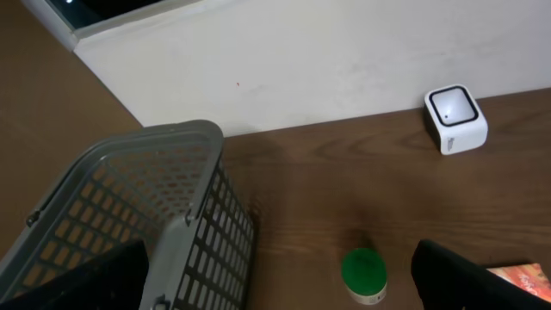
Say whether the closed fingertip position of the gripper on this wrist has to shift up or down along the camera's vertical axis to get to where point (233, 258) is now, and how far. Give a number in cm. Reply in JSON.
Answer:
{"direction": "down", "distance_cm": 13.5}

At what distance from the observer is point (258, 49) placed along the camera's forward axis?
1.994ft

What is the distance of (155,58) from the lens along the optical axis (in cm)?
65.7

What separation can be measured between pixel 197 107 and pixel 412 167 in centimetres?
55.2

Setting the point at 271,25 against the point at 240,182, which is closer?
the point at 271,25

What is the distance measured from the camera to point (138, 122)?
32.40 inches

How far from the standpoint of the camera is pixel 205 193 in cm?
34.5

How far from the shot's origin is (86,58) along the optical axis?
679 mm

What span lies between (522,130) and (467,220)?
0.240 meters

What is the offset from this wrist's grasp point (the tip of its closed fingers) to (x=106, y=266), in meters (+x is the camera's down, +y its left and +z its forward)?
(-0.003, 0.046, -0.020)

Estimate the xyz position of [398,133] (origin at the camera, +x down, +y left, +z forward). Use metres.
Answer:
(-0.052, -0.280, 0.648)

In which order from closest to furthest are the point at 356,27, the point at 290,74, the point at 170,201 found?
the point at 356,27
the point at 170,201
the point at 290,74

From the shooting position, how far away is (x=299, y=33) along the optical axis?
0.571m

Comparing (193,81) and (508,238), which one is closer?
(508,238)

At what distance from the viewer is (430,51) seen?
0.565 m

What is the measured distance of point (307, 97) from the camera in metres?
0.693

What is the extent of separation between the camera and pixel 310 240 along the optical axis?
555 millimetres

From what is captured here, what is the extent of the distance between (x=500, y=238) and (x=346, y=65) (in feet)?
1.405

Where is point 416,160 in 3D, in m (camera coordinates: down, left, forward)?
(0.011, -0.294, 0.589)

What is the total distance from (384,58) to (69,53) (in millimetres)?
721

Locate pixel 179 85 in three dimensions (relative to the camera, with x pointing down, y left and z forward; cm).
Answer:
(-17.7, 25.0, 71.1)

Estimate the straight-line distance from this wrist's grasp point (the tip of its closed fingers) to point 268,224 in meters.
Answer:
0.524

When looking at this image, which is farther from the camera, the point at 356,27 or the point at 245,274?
the point at 356,27

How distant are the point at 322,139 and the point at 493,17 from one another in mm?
407

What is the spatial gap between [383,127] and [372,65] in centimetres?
15.3

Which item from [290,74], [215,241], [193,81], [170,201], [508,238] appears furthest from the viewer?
[193,81]

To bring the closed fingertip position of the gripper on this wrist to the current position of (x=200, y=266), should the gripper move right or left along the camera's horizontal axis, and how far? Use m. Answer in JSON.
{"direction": "left", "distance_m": 0.097}
